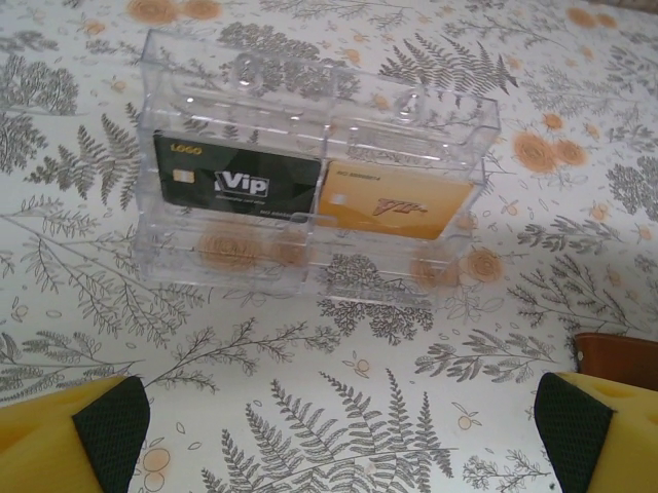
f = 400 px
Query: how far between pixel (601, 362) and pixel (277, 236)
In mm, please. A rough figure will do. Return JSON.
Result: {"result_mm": 248}
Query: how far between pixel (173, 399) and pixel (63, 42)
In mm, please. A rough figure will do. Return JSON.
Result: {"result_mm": 288}
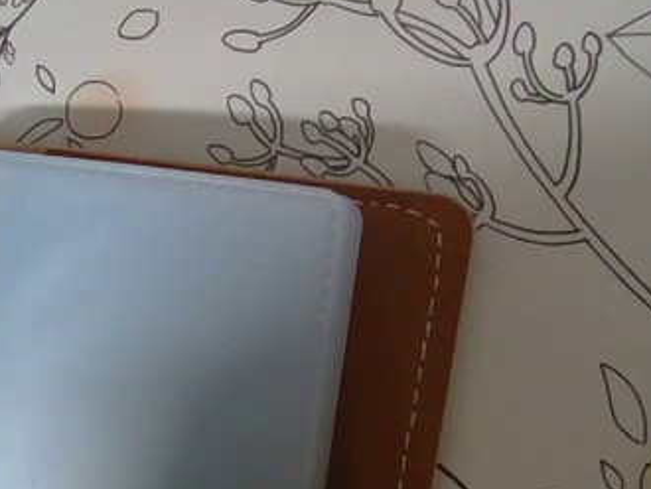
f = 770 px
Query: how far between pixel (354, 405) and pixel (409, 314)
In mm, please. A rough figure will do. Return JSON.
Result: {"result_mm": 13}
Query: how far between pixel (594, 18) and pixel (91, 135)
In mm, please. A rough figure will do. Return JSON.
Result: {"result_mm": 68}
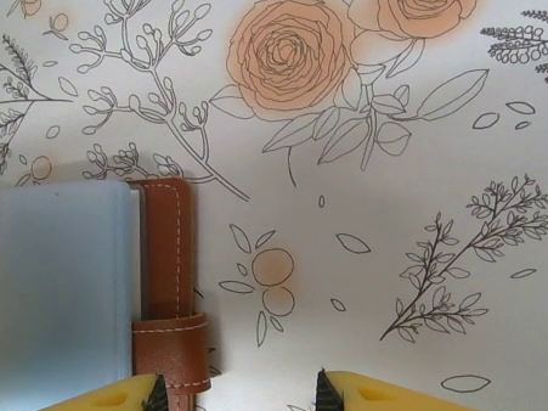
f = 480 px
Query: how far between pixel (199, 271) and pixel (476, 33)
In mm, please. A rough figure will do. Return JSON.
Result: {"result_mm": 104}
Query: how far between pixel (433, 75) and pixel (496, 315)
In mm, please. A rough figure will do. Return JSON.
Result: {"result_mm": 66}
